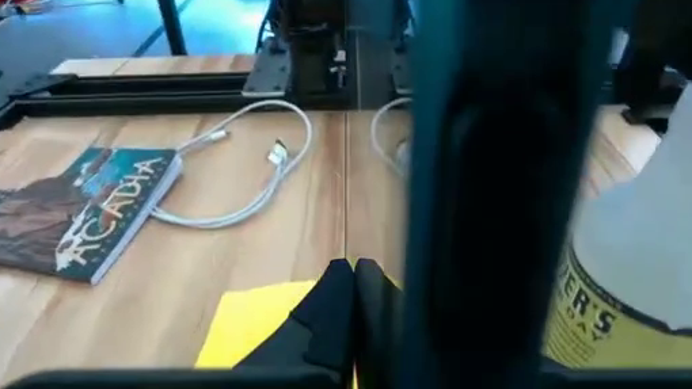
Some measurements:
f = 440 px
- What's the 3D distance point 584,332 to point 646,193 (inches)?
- 2.4 in
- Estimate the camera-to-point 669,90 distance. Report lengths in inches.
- 19.9 in
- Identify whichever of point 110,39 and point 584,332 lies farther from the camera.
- point 110,39
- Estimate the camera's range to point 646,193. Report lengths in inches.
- 6.4 in
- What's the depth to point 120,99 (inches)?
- 20.6 in
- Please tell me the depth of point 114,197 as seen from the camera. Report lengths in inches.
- 15.1 in
